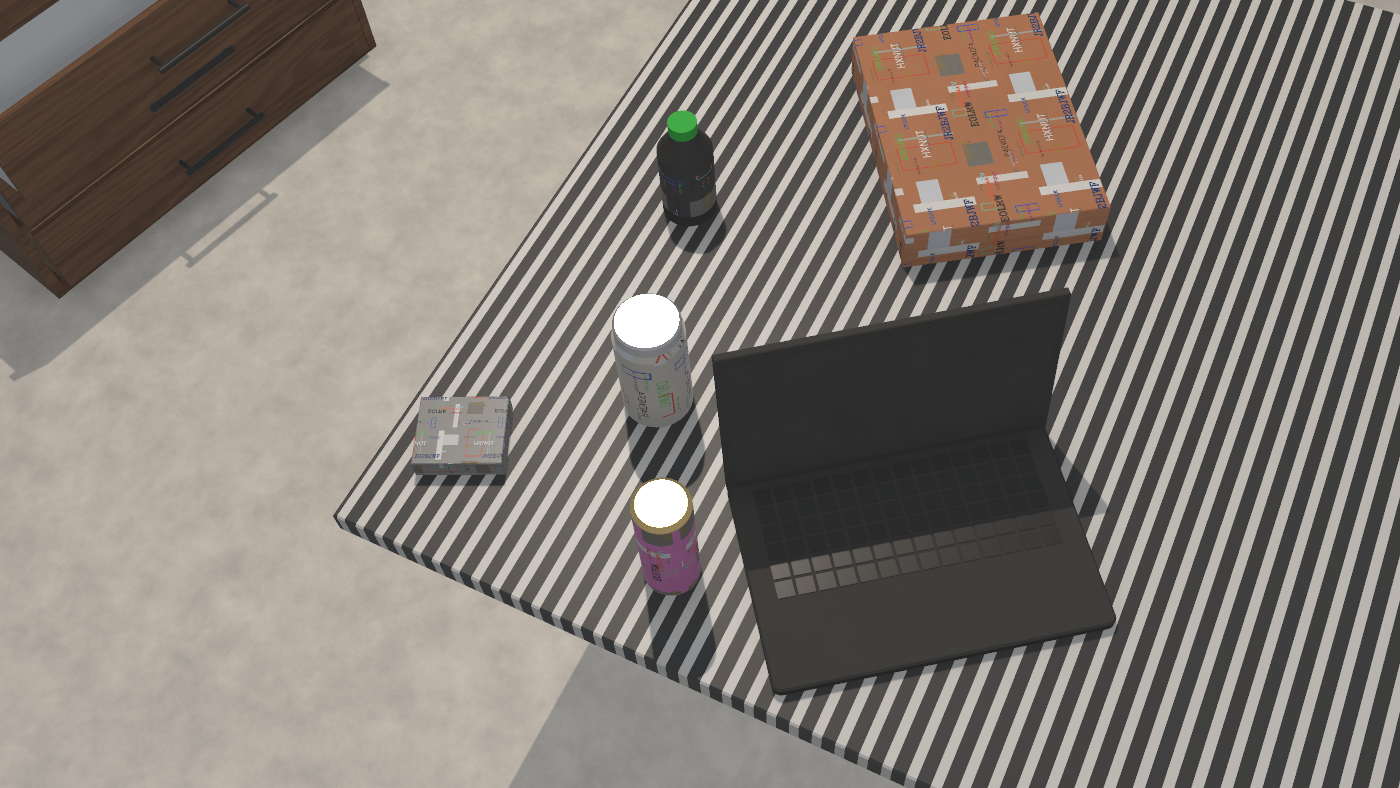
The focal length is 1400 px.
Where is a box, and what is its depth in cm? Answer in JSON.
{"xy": [462, 436], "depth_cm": 134.7}
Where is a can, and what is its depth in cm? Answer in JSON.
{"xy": [666, 535], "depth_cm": 116.5}
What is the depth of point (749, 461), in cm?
128.6
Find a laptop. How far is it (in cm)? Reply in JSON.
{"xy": [905, 493], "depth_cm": 130.0}
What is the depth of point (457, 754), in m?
1.829
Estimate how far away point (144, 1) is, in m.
2.157
